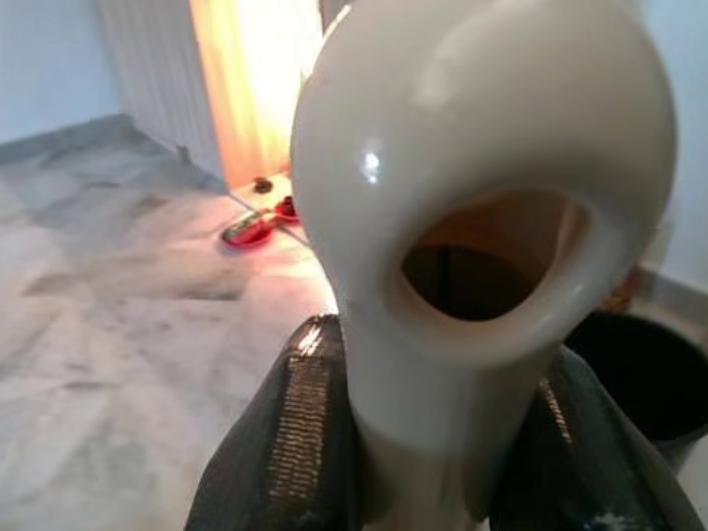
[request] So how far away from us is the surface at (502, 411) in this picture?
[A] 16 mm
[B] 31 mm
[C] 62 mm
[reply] C
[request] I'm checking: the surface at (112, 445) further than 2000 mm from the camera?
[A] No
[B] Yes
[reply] A
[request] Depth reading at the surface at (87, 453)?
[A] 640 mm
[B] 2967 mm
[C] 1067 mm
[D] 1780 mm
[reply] C
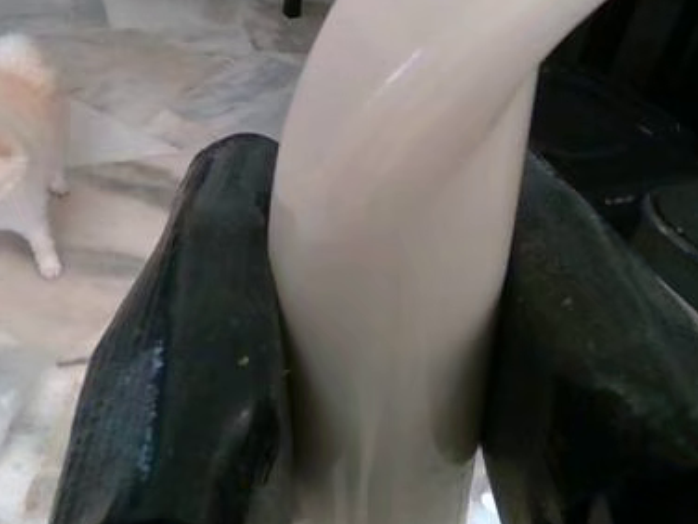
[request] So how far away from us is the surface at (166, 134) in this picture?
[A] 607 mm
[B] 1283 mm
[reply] B
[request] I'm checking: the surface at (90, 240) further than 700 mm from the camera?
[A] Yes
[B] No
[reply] A
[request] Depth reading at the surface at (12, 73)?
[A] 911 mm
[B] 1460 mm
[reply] A
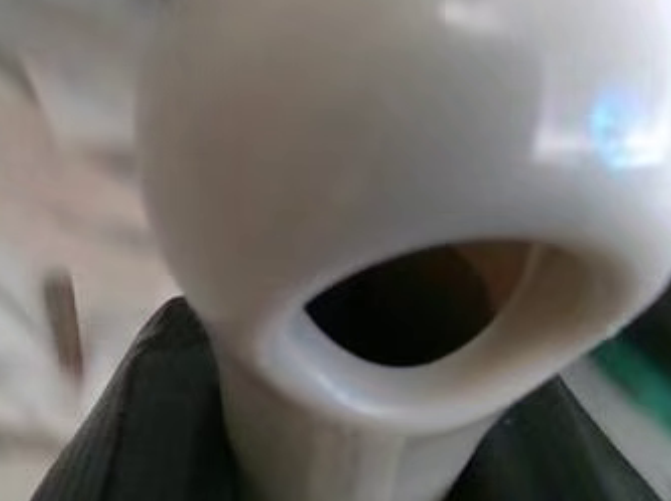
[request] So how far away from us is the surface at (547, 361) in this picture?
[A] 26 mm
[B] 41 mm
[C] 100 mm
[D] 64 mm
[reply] D
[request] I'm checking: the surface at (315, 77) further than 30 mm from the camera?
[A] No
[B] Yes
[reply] B
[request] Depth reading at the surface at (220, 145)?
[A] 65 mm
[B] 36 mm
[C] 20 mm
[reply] A
